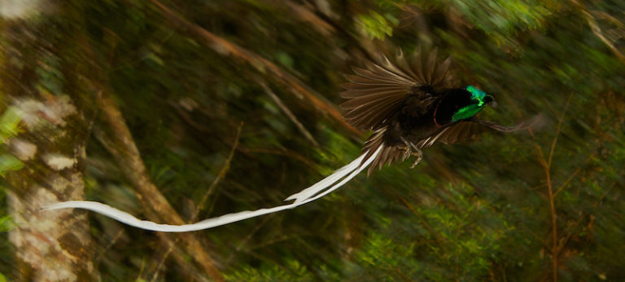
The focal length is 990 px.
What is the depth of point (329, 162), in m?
2.500
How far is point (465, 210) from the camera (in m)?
2.505
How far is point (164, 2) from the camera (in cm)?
240.3
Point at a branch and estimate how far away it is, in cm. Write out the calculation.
Pixel: (288, 113)
Endpoints: (258, 79), (318, 146)
Size in pixels = √((318 - 258)² + (146 - 79)²) = 90 px
Real size ≈ 24.0 cm
Distance from the camera = focal length × real size / size in pixels = 990 × 24.0 / 90 = 264.0 cm
